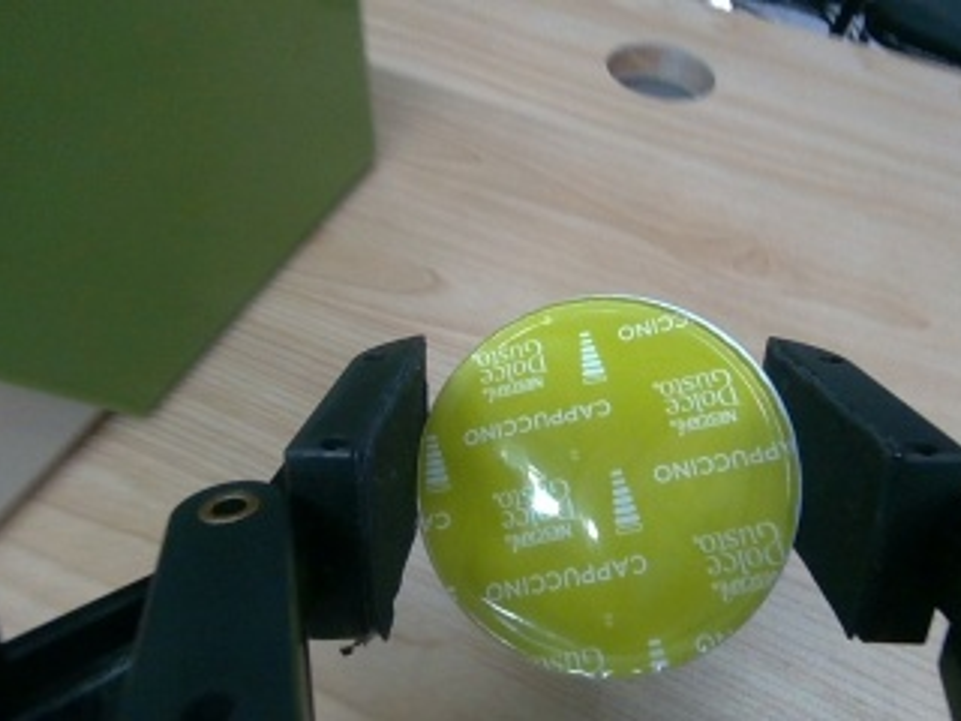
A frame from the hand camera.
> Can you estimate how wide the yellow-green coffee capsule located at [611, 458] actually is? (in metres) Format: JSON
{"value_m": 0.044}
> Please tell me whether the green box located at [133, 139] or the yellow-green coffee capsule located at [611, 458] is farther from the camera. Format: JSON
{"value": "green box"}
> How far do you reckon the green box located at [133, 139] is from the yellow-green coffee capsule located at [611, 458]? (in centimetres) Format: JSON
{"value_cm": 12.0}
